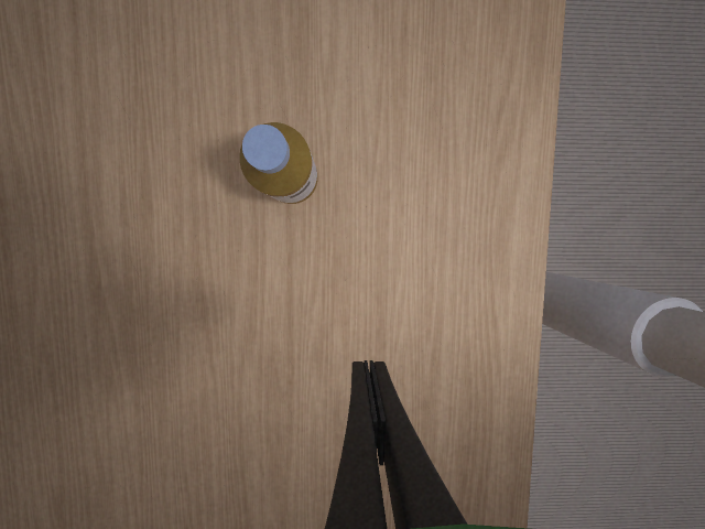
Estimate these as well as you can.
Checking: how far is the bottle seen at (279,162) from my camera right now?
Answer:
21.5 cm
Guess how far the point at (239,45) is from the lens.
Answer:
31.4 cm
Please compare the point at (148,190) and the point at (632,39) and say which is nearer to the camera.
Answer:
The point at (148,190)
